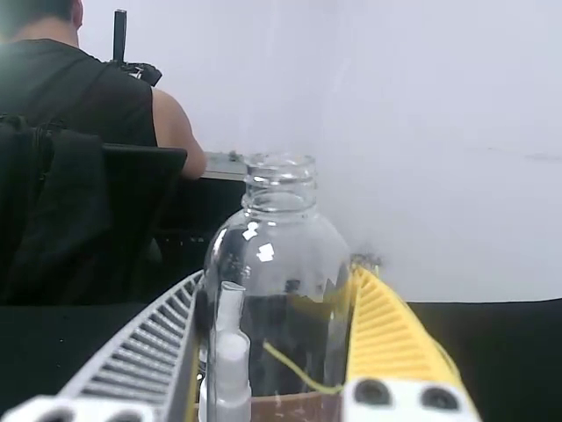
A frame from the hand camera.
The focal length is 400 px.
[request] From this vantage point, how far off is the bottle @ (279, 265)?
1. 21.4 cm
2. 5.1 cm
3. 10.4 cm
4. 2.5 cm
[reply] 3
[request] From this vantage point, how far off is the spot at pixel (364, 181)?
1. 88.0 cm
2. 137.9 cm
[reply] 2
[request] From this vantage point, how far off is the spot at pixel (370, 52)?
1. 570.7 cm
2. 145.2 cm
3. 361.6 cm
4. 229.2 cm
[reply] 2
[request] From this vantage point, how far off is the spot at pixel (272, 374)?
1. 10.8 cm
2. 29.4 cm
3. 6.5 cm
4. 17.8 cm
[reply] 1
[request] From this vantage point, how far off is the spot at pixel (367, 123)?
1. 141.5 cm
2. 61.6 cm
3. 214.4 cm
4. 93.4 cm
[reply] 1
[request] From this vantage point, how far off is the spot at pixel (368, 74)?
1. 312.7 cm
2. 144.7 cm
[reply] 2
